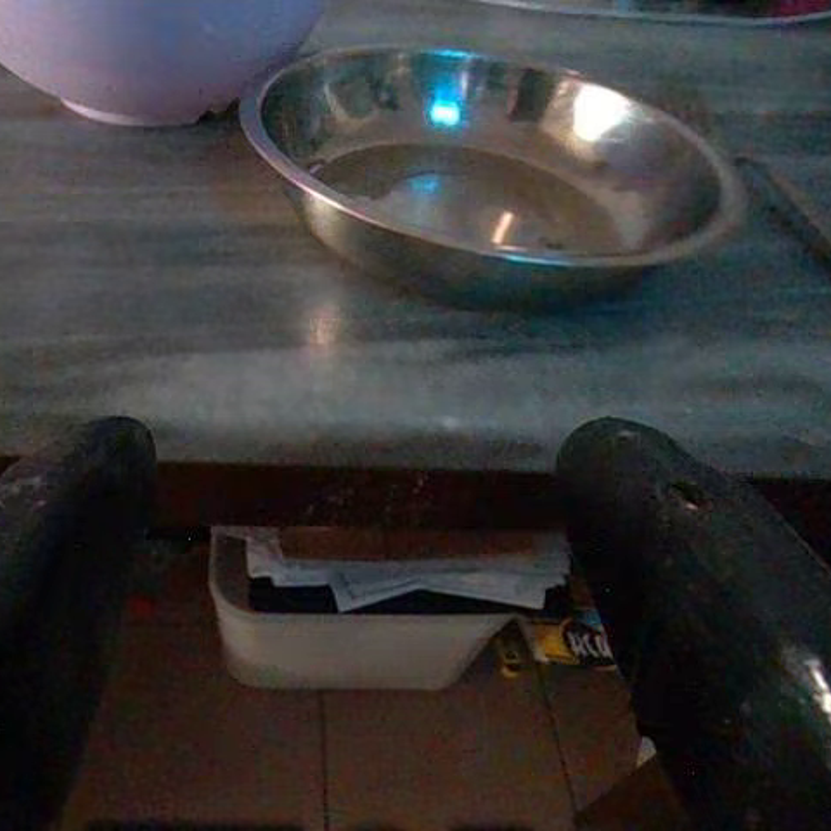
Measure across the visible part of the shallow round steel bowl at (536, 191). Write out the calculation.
Actual span ~ 13.0 cm
Endpoints: (249, 135), (731, 230)
Apparent span = sqrt((731 - 249)**2 + (230 - 135)**2) = 491 px
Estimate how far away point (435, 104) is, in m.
0.254
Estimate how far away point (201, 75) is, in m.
0.232
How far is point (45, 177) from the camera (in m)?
0.217
